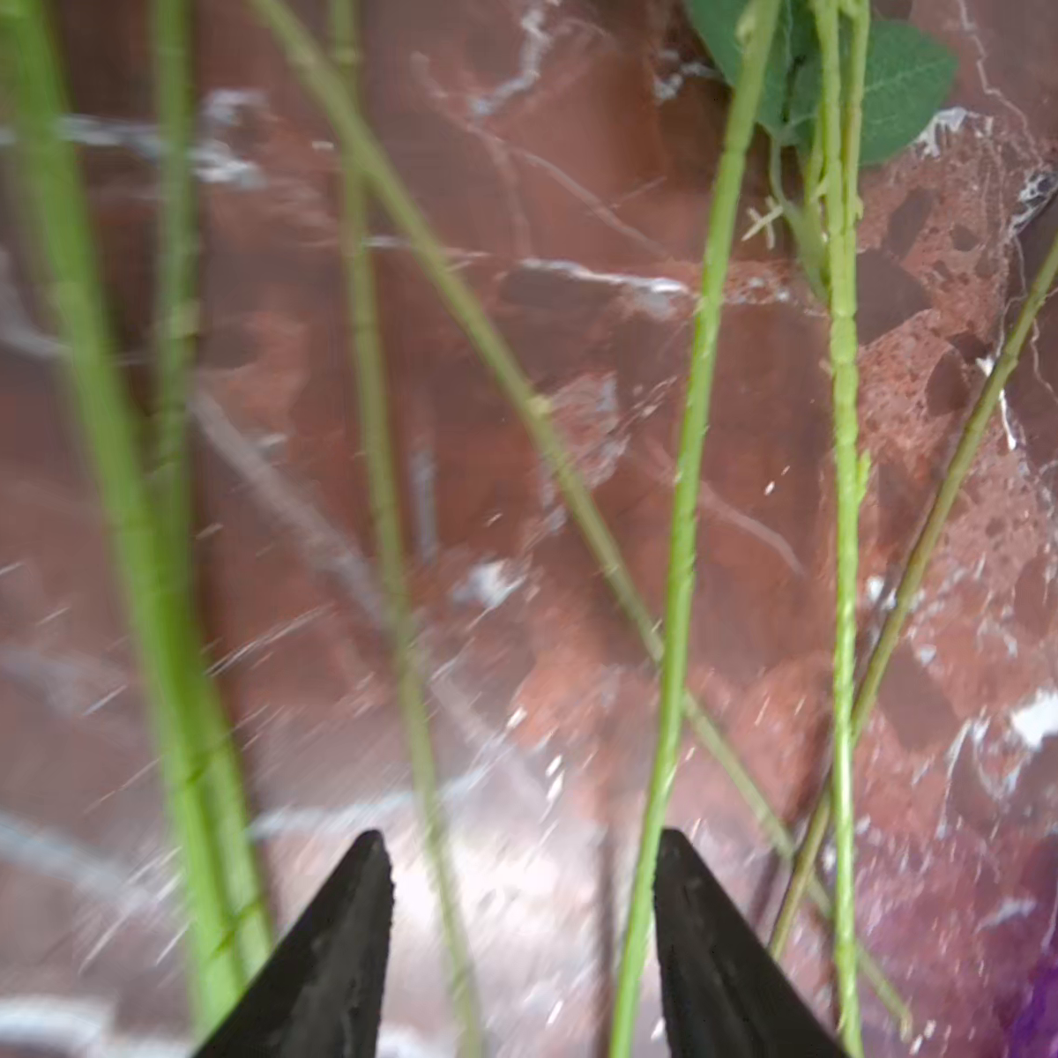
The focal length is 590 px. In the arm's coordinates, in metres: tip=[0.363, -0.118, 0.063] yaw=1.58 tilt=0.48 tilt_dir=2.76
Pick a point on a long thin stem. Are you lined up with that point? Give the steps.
Long thin stem: pixel (368, 428)
Where the gripper would land: (471, 741)
Offset right in the picture ≈ -0.024 m
Offset up in the picture ≈ 0.072 m
Picture right, in the arm's axes = (cos(yaw), sin(yaw)) = (cos(1.58), sin(1.58)) = (-0.009, 1.000)
Picture up, in the arm's axes = (-sin(yaw), cos(yaw)) = (-1.000, -0.009)
Move = offset right · picture right + offset up · picture up = -0.024 · (-0.009, 1.000) + 0.072 · (-1.000, -0.009) = (-0.072, -0.025) m
Target = tip + move = (0.363, -0.118) + (-0.072, -0.025) = (0.291, -0.143) m
Distance to move = √((-0.072)² + (-0.025)²) = 0.076 m
Lined up (within 0.02 m)? 0.076 ≥ 0.02, so no
